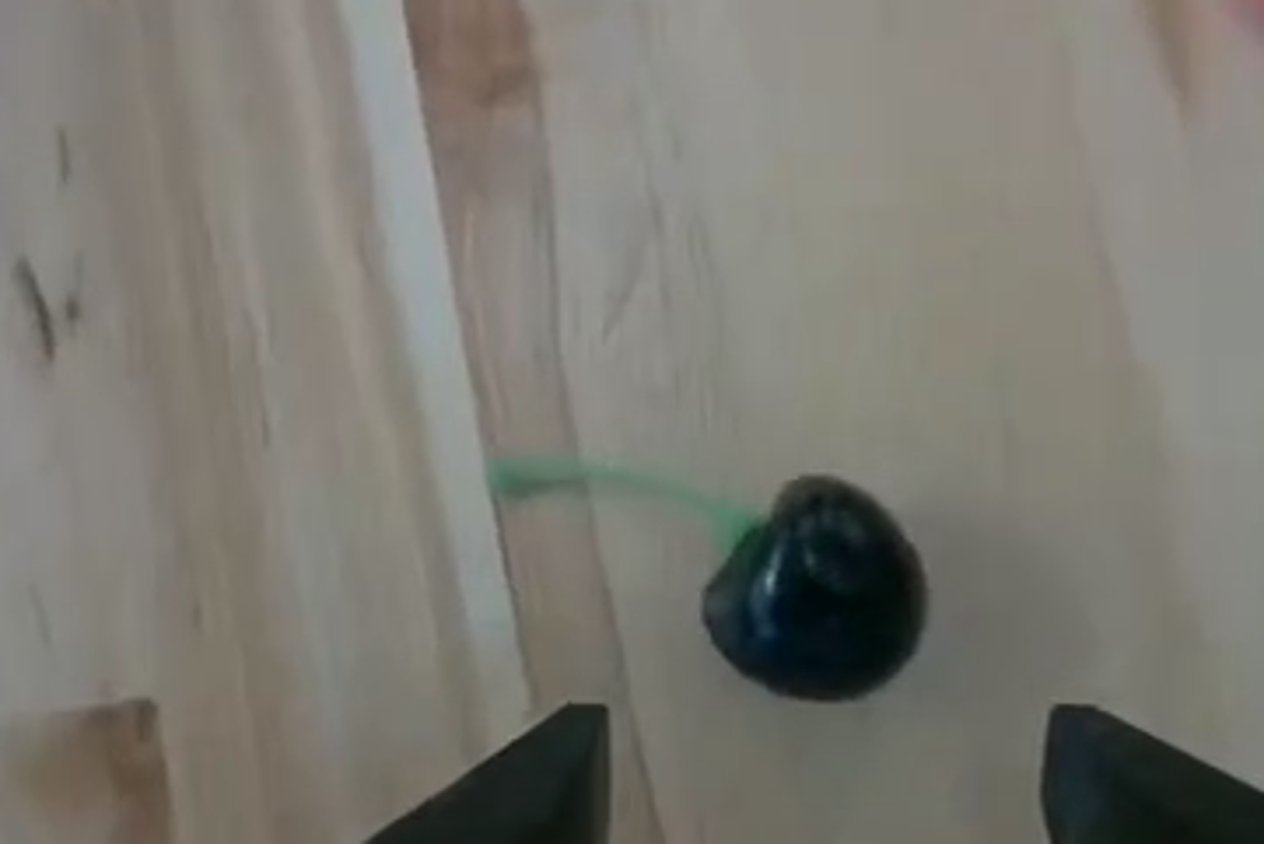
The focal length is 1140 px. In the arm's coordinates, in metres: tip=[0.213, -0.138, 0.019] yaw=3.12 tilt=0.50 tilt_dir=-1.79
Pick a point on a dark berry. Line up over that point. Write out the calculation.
Dark berry: at (817, 586)
Spot straight below the gripper: (796, 756)
Error right in the image ≈ 0.001 m
Error up in the image ≈ 0.020 m
Image right, in the arm's axes = (cos(yaw), sin(yaw)) = (cos(3.12), sin(3.12)) = (-1.000, 0.022)
Image up, in the arm's axes = (-sin(yaw), cos(yaw)) = (-0.022, -1.000)
Move = error right × image right + error up × image up = 0.001 × (-1.000, 0.022) + 0.020 × (-0.022, -1.000) = (-0.001, -0.020) m
Goal = tip + move = (0.213, -0.138) + (-0.001, -0.020) = (0.212, -0.158) m
Distance to move = √((-0.001)² + (-0.020)²) = 0.02002 m
Lined up before moving (within 0.02 m)? 0.02002 ≥ 0.02, so no
